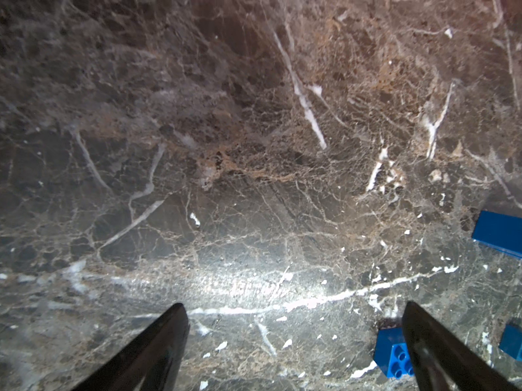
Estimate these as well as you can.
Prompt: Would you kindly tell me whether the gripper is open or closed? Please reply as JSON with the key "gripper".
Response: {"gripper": "open"}

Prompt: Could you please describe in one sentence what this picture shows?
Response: A gripper's two dark fingers reach in over a brown and grey marble-like surface with white veins, with a few blue plastic bricks towards the right side.

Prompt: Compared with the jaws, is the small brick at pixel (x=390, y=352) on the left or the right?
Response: Right.

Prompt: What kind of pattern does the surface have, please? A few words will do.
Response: Marbled, with white veins

